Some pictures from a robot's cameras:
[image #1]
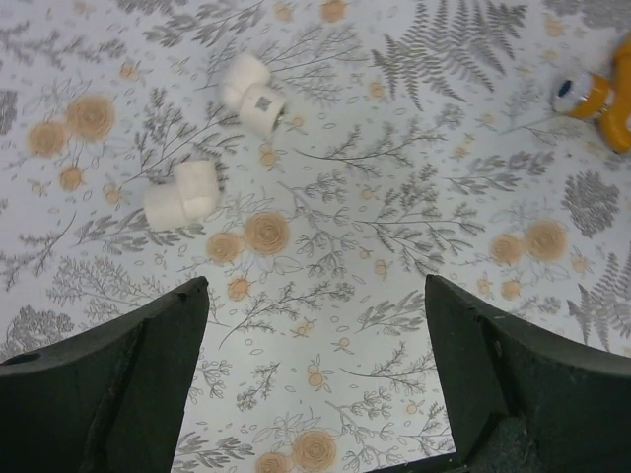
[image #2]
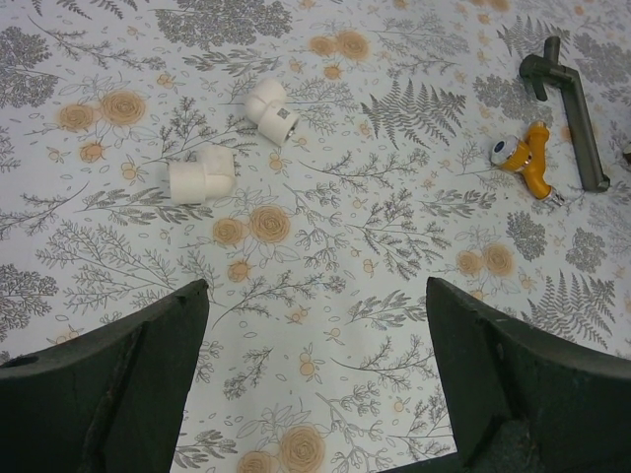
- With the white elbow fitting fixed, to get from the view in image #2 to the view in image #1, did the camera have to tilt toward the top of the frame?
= yes
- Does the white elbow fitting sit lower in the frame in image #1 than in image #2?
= yes
